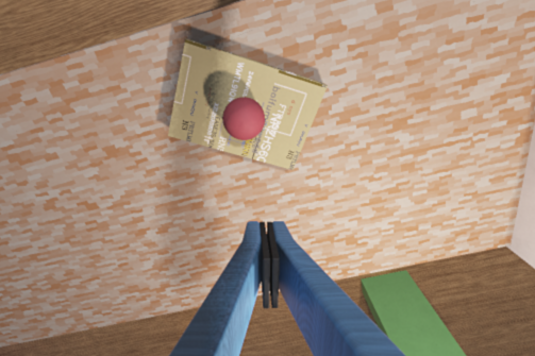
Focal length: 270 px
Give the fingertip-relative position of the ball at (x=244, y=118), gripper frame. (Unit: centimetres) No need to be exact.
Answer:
1 centimetre to the left, 4 centimetres up and 27 centimetres forward
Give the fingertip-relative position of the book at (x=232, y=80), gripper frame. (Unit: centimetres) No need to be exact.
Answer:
3 centimetres to the left, 9 centimetres up and 33 centimetres forward
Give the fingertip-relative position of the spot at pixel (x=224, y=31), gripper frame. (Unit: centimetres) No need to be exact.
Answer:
4 centimetres to the left, 17 centimetres up and 35 centimetres forward
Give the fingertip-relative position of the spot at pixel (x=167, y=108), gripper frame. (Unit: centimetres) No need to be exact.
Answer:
15 centimetres to the left, 5 centimetres up and 37 centimetres forward
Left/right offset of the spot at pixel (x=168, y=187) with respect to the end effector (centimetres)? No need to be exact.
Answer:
17 centimetres to the left
